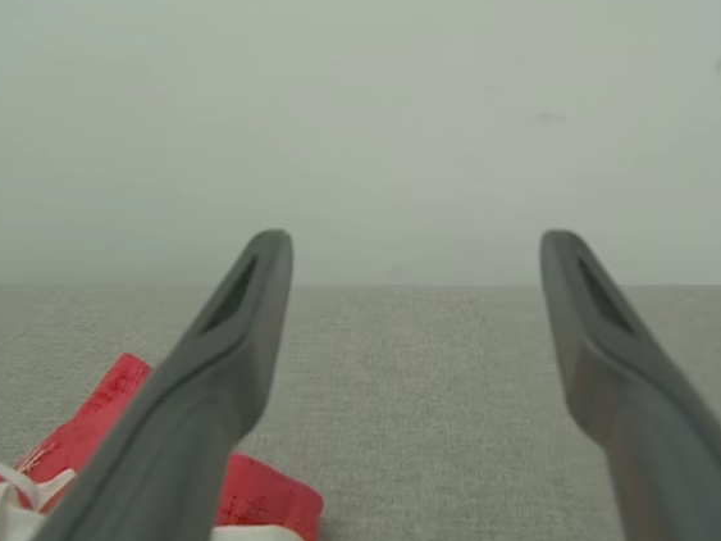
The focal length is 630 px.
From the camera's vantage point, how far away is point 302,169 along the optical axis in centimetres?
59.2

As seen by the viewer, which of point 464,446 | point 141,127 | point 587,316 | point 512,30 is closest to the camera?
point 587,316

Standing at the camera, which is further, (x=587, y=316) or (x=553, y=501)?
(x=553, y=501)

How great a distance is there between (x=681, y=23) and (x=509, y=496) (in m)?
0.434

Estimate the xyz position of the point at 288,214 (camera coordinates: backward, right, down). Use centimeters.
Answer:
(-61.4, -7.0, -5.6)

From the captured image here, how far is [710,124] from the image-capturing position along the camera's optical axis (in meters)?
0.529

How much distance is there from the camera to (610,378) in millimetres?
78

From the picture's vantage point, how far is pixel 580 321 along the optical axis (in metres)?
0.084

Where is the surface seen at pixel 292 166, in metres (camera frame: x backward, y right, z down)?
(-0.591, -0.064, -0.100)

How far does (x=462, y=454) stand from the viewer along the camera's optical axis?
282 mm

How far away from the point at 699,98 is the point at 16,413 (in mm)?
555

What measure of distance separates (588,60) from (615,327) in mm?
500

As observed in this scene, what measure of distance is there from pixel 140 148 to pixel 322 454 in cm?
41.5

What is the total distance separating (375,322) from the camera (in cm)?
39.0

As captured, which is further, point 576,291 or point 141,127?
point 141,127

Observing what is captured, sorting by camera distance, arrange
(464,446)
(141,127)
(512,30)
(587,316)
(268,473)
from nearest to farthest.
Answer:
(587,316) < (268,473) < (464,446) < (512,30) < (141,127)

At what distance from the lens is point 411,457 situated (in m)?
0.283

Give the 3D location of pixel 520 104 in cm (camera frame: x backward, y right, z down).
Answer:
(-54.1, 14.3, -14.9)

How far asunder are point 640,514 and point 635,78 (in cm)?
53.2

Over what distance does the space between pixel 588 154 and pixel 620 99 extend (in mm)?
57

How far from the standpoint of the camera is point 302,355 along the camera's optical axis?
0.358 m

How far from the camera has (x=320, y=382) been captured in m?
0.333

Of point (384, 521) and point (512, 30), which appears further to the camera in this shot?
point (512, 30)
